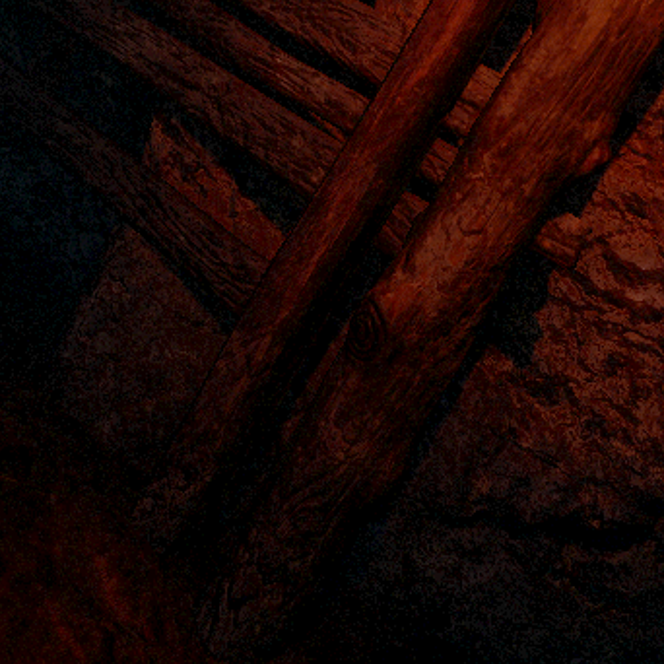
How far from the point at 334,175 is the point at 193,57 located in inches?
40.4

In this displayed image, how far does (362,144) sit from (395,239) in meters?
0.36

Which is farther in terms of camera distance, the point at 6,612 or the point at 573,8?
the point at 6,612

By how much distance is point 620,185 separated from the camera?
2296 mm

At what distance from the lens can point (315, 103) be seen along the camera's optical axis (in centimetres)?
229

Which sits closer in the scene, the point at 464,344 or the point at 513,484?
the point at 464,344

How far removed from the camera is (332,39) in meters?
2.24

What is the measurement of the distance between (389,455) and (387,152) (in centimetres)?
96

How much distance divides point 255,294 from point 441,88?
36.7 inches

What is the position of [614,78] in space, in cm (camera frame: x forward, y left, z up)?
(158, -79, 71)

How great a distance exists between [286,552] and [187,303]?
1.10 meters

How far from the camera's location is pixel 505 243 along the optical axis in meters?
1.77

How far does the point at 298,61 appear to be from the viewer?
2327 mm

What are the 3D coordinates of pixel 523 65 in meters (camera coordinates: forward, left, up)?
(1.61, -0.54, 0.75)

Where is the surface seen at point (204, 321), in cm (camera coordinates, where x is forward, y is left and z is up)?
(269, 52, 6)

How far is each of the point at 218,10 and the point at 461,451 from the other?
2118mm

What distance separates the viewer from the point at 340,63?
7.33 feet

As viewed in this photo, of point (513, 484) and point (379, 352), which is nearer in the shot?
point (379, 352)

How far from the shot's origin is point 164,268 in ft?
8.91

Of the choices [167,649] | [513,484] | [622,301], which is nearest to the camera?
[167,649]

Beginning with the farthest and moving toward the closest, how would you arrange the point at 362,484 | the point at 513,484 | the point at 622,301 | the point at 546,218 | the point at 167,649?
the point at 513,484
the point at 622,301
the point at 167,649
the point at 362,484
the point at 546,218

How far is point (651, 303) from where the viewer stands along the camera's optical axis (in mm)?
2355

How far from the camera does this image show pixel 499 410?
2.65 m
